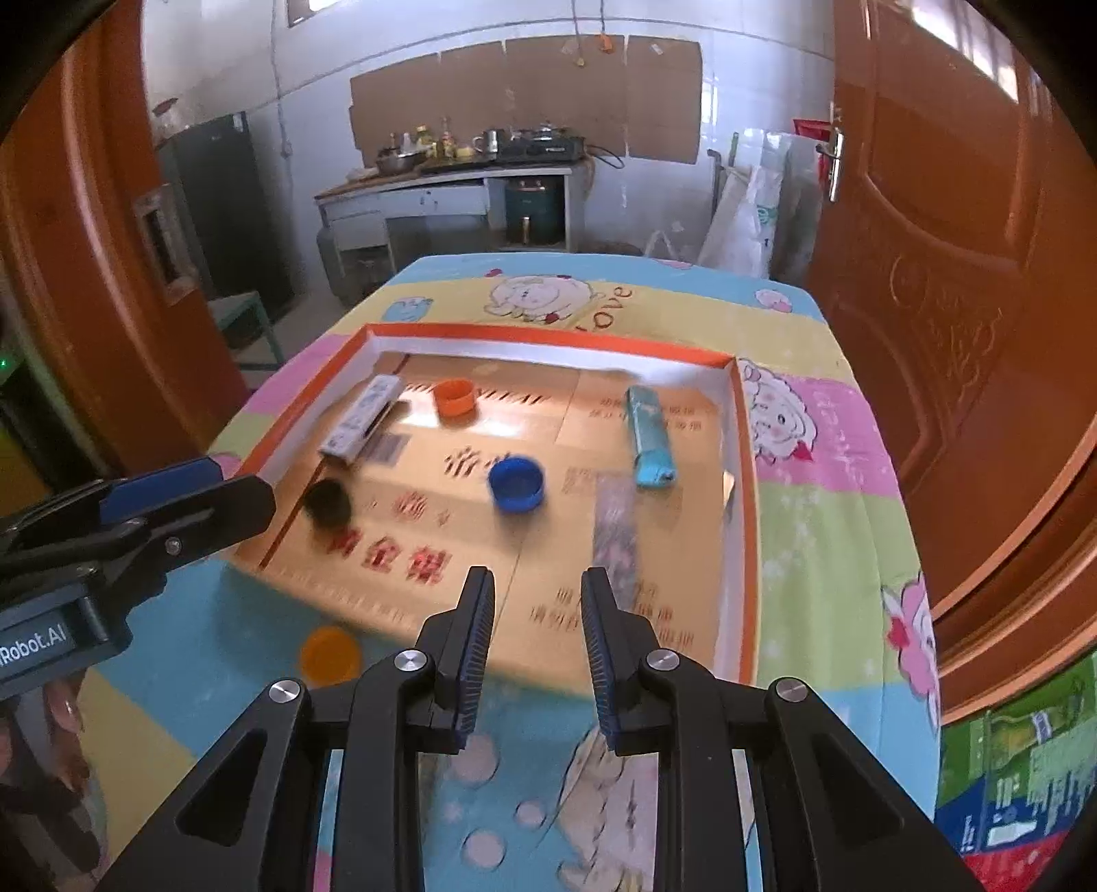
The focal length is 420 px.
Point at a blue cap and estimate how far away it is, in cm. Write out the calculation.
Pixel: (516, 484)
Endpoints: (514, 455), (518, 515)
Span in the image = √((518 − 514)² + (515 − 455)²) = 60 px
Actual span ≈ 3.3 cm
Depth = focal length × actual span / span in the image = 420 × 3.3 / 60 = 23.1 cm
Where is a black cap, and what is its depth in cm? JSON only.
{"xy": [328, 503], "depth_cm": 22.6}
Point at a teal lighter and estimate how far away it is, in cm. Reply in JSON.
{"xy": [648, 436], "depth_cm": 23.8}
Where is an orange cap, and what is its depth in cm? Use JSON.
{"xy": [454, 396], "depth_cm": 29.0}
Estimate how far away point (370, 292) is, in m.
1.94
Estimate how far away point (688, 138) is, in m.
1.41
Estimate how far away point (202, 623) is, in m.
0.18
